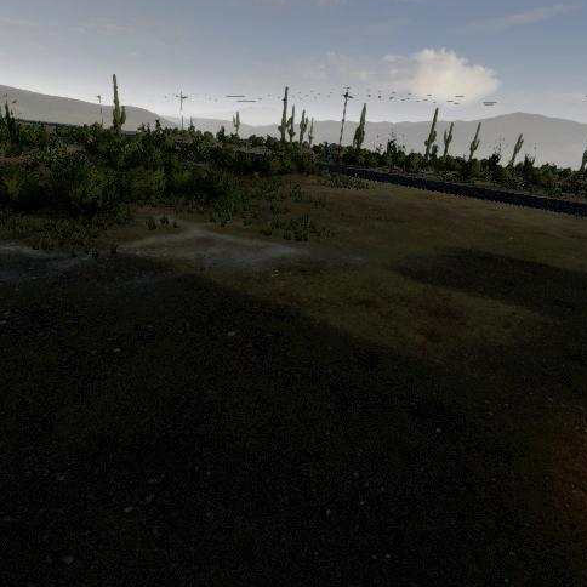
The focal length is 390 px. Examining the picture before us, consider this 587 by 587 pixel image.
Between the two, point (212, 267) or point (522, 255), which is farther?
point (522, 255)

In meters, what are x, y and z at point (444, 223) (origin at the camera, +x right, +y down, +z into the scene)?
(7.50, -3.43, 19.52)

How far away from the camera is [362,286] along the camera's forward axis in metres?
10.4

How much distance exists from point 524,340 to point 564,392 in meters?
1.84

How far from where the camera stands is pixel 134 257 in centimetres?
1151

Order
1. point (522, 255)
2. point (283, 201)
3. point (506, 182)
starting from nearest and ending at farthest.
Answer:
1. point (522, 255)
2. point (283, 201)
3. point (506, 182)

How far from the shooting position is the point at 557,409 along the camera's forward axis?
583 cm

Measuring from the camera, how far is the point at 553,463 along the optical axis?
185 inches

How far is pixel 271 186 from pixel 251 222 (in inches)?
393

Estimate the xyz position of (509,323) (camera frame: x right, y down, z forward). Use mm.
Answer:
(4915, 683, 8798)

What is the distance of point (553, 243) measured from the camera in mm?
17272

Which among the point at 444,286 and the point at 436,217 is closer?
the point at 444,286

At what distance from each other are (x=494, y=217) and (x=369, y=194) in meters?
8.13

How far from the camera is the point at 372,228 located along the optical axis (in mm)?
17553

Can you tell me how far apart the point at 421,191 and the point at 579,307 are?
2191 centimetres

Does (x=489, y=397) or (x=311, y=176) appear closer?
(x=489, y=397)

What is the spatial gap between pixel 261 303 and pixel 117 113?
50246 millimetres

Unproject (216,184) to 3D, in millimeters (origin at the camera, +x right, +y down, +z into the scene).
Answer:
(-3977, -5596, 20479)

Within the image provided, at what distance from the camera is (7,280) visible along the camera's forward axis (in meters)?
9.13

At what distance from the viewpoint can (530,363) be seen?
7.22 m

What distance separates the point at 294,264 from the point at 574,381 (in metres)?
7.39

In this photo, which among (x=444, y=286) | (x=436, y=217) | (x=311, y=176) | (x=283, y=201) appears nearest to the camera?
(x=444, y=286)

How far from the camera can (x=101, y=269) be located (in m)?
10.2
